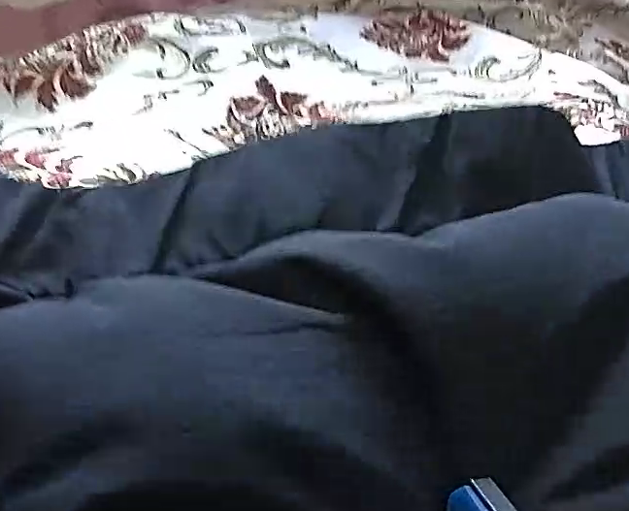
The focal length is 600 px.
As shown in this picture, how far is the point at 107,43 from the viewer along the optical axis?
629 millimetres

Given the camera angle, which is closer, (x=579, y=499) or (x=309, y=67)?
(x=579, y=499)

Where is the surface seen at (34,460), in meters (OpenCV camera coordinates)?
(-0.048, 0.036, 0.092)

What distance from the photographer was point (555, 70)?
59.3cm

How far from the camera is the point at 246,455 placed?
9.7 cm

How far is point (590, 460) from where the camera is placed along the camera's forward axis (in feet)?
0.360

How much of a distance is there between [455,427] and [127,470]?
62 millimetres

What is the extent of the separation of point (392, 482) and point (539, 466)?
33 millimetres

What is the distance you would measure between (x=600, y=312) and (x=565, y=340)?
0.011m

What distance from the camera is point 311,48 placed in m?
0.684

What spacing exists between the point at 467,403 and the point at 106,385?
0.222ft

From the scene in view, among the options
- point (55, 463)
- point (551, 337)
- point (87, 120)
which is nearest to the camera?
point (55, 463)

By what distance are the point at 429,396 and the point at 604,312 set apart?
4.3 centimetres

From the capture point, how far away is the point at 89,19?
0.884 meters

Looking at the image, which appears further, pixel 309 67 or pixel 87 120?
pixel 309 67

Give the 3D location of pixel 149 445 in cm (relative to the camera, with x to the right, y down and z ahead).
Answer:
(-2.7, 3.2, 9.5)

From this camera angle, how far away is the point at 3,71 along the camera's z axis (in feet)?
1.942

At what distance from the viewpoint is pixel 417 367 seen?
112 millimetres

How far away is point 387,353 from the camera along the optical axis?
4.48 inches

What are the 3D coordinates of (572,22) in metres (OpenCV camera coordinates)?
(0.465, -0.408, 0.926)

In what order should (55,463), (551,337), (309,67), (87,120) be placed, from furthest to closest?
(309,67)
(87,120)
(551,337)
(55,463)

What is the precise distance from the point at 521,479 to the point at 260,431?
0.056 meters
